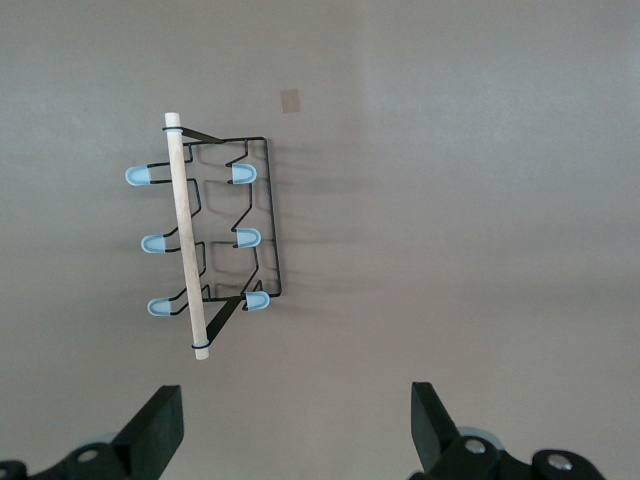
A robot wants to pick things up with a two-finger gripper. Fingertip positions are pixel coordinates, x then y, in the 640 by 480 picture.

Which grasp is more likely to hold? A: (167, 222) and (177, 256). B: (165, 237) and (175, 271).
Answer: A

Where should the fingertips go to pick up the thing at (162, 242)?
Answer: [[164, 222], [170, 257]]

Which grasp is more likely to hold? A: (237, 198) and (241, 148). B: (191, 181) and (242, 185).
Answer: A

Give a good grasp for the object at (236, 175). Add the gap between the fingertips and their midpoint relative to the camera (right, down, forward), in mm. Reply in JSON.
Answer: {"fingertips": [[245, 193], [249, 155]], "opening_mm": 42, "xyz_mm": [-83, -77, 427]}

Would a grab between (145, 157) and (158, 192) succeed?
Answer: Yes

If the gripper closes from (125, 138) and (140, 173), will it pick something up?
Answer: No

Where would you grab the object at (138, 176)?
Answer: [[147, 156], [157, 193]]

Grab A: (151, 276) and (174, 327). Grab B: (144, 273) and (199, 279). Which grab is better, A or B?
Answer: A

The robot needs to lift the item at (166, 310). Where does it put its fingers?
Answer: [[167, 275], [171, 322]]

